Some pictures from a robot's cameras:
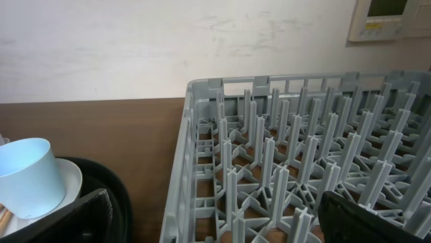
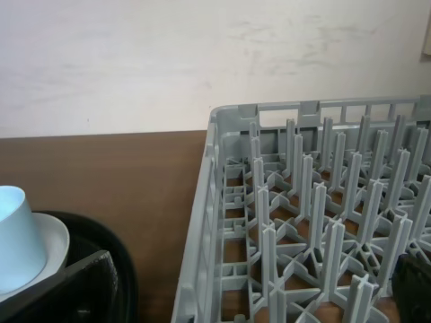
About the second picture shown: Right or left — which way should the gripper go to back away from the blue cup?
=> right
